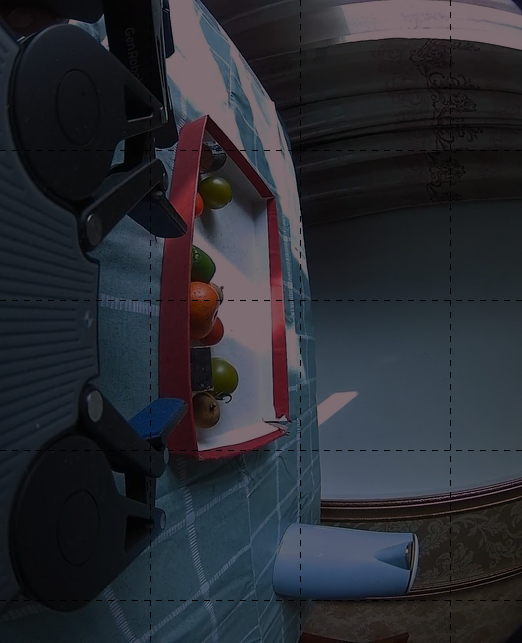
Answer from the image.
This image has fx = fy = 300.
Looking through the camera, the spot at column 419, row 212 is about one hundred nineteen centimetres away.
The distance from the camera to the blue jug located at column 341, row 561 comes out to thirty-three centimetres.
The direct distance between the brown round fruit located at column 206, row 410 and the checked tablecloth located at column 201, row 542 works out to fourteen centimetres.
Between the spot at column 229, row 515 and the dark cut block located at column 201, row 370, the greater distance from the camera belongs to the spot at column 229, row 515.
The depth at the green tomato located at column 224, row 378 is twenty-five centimetres.
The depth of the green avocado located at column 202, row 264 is twenty-three centimetres.
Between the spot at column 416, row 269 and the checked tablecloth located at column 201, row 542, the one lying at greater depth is the spot at column 416, row 269.
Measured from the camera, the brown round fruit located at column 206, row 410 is twenty-three centimetres away.
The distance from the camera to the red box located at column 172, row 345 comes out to twenty-one centimetres.
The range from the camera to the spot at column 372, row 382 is one hundred four centimetres.
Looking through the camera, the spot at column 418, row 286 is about one hundred nine centimetres away.
